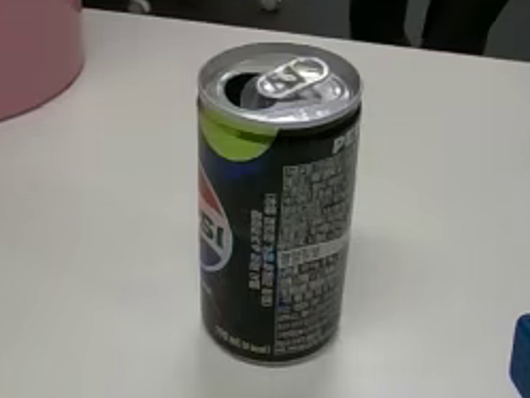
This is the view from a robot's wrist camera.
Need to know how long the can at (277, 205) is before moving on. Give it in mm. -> 113
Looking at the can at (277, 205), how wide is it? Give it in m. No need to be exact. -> 0.05
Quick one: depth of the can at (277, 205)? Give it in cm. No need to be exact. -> 26
